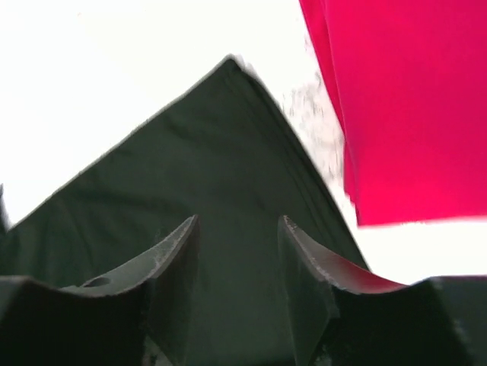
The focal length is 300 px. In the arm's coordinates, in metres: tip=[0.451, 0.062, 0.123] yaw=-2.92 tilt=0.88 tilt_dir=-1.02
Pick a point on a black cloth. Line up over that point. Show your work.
Black cloth: at (221, 156)
Going straight down, the gripper lands at: (286, 202)
Gap right in the picture ≈ -0.059 m
Gap up in the picture ≈ 0.039 m
Picture right, in the arm's axes = (cos(yaw), sin(yaw)) = (cos(-2.92), sin(-2.92)) = (-0.976, -0.220)
Picture up, in the arm's axes = (-sin(yaw), cos(yaw)) = (0.220, -0.976)
Move = gap right * picture right + gap up * picture up = -0.059 * (-0.976, -0.220) + 0.039 * (0.220, -0.976) = (0.066, -0.025) m
New position = tip + move = (0.451, 0.062) + (0.066, -0.025) = (0.517, 0.037) m
Distance to move = sqrt(0.066^2 + (-0.025)^2) = 0.071 m
Lined up before moving (within 0.02 m)? 0.071 >= 0.02, so no
